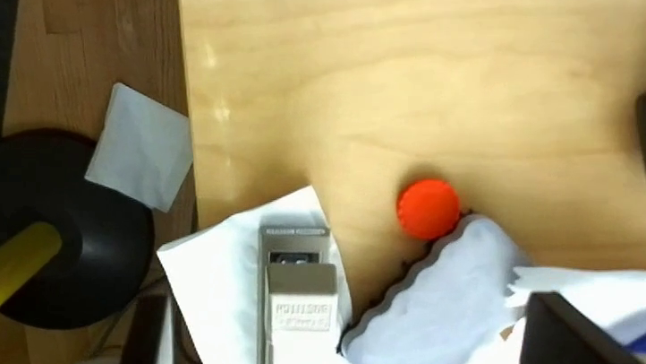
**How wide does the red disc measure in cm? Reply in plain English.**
The red disc: about 3.2 centimetres.

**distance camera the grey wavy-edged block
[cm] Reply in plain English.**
33.5 centimetres, roughly.

